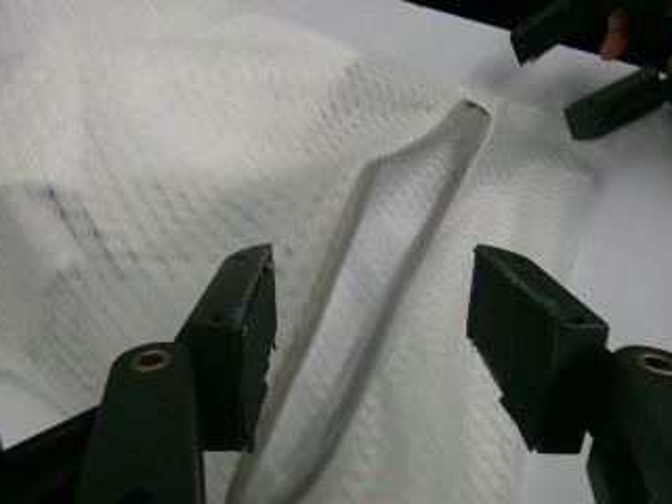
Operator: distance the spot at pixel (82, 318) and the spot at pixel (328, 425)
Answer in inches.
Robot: Roughly 4.1 in
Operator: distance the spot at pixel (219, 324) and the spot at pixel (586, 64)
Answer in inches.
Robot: Roughly 14.9 in
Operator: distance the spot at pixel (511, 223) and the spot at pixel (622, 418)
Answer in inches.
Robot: Roughly 7.9 in
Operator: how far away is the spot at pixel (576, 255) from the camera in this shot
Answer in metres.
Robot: Roughly 0.238 m
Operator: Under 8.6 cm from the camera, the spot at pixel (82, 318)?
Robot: No
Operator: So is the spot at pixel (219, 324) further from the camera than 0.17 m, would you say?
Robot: No
